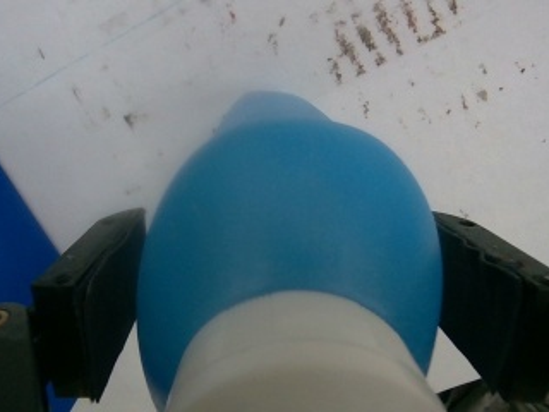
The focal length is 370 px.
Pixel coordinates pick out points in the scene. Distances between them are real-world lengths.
**For the log: distance between pixel (424, 42) and pixel (359, 121)? No need to be exact.**
5 centimeters

**Guess how far pixel (386, 21) is from the lens. No need to be exact.**
20 centimeters

**Range to pixel (57, 199)? No need to be exact.**
22 centimeters

**Give me the depth of pixel (424, 42). No need to be exact.**
20 centimeters

**Give me the range from the camera to pixel (359, 121). No need to be exact.**
21 centimeters

**I want to know how far pixel (57, 199) is from pixel (225, 110). No need to be exact.**
12 centimeters

